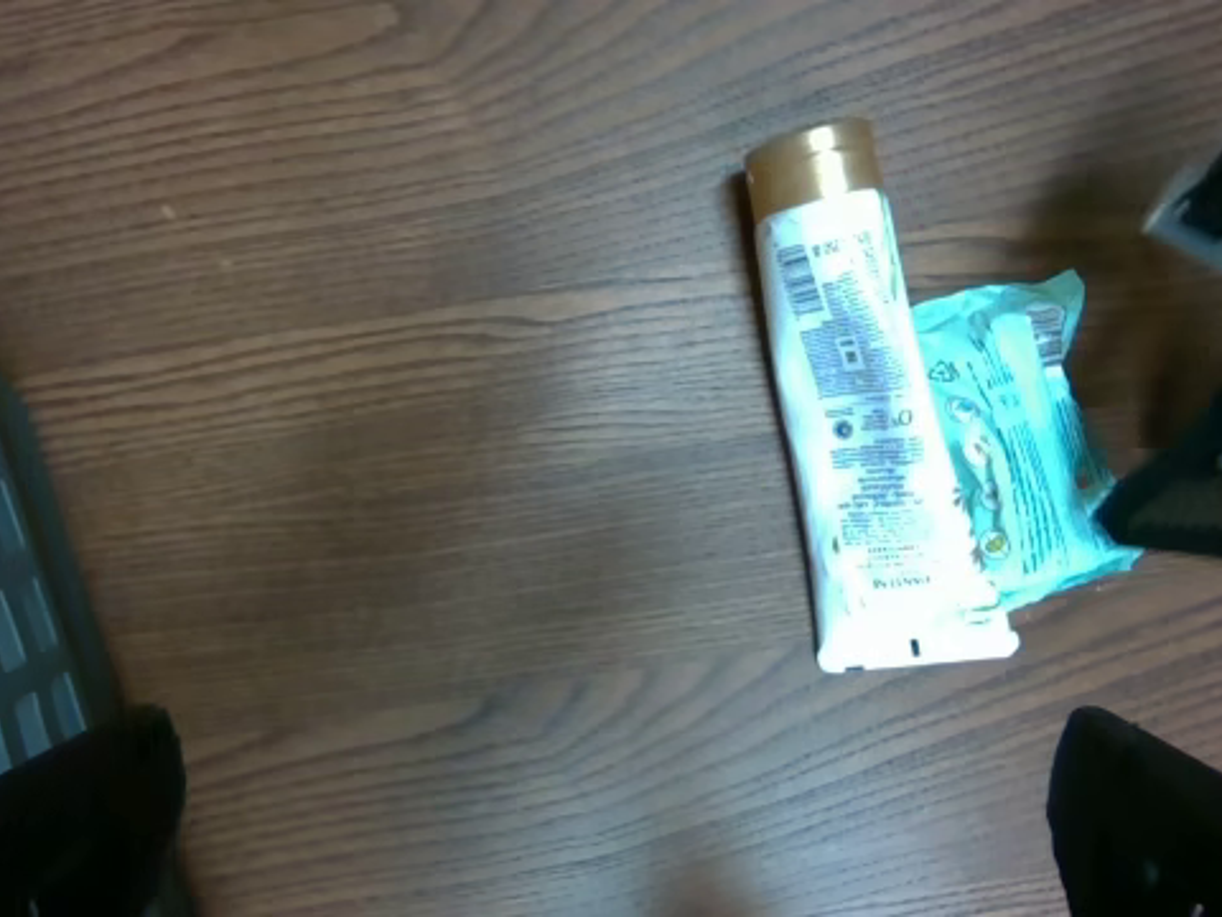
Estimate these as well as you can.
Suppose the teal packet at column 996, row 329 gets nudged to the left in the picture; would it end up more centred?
yes
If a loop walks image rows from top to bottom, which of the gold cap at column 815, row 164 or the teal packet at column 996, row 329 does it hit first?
the gold cap
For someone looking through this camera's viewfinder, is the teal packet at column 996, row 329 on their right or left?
right
